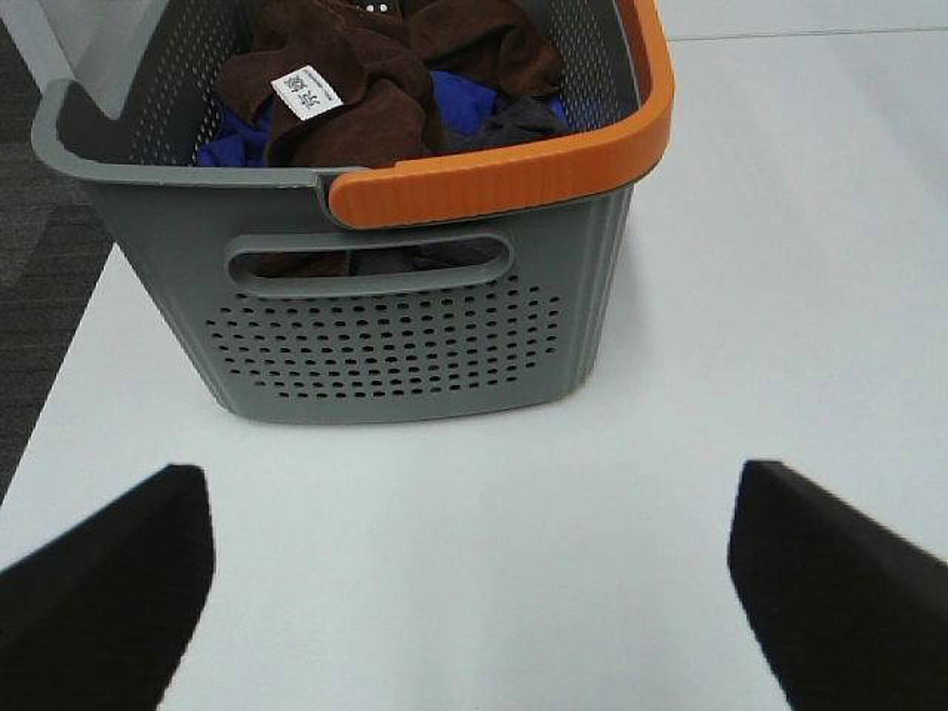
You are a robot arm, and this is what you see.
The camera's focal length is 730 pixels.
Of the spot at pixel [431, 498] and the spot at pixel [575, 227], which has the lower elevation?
spot at pixel [431, 498]

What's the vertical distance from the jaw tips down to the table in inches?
9.9

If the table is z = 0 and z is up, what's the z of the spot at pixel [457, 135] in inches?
2.8

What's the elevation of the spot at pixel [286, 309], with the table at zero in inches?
4.5

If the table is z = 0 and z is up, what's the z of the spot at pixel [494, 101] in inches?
2.2

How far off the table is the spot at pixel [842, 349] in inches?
0.0

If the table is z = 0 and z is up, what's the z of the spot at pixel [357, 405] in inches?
1.2

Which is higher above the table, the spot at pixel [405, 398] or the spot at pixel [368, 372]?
spot at pixel [368, 372]

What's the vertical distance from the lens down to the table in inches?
14.3

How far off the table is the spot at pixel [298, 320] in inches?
4.2

